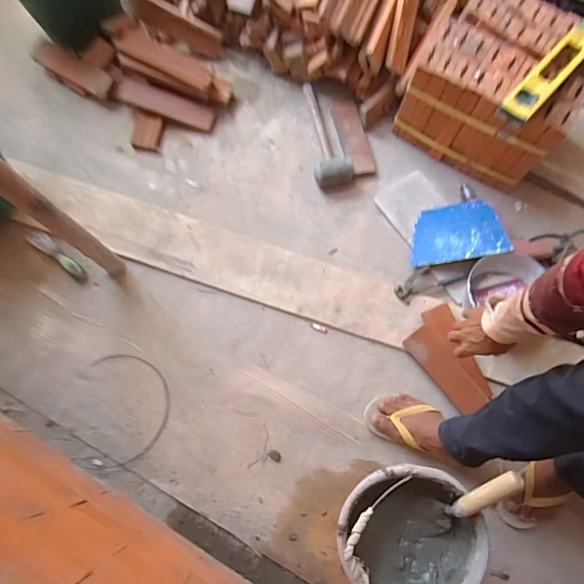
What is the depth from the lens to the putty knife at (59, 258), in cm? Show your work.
Opposite edges: (30, 232), (88, 279)
True size across the view ≈ 18.0 cm
Size in the image = sqrt((88 - 30)^2 + (279 - 232)^2) = 75 px
Focal length ≈ 400 px
Distance = focal length * true size / size in the image = 400 * 18.0 / 75 = 96.0 cm
